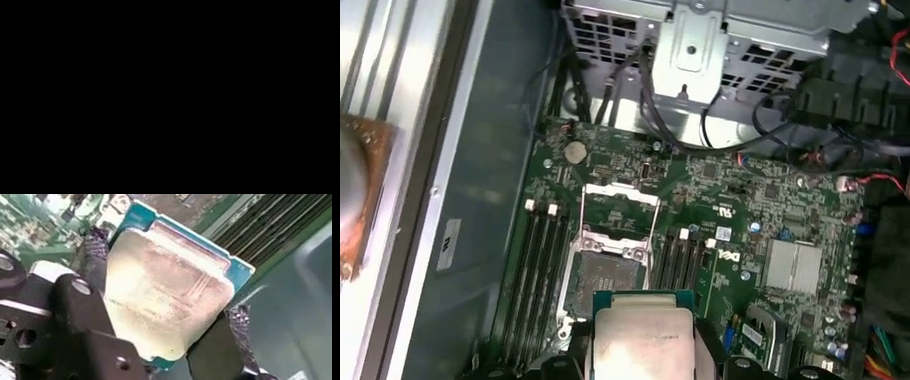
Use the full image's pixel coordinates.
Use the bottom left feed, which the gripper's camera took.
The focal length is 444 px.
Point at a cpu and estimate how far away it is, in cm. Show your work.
Pixel: (171, 287)
Opposite edges: (107, 258), (213, 321)
Span in pixels = sqrt((213 - 107)**2 + (321 - 258)**2) = 123 px
Actual span ~ 4.2 cm
Distance from the camera = focal length * actual span / span in pixels = 444 * 4.2 / 123 = 15.2 cm
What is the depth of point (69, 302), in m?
0.102
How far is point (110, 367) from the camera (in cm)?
8.3
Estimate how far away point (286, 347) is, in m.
0.266
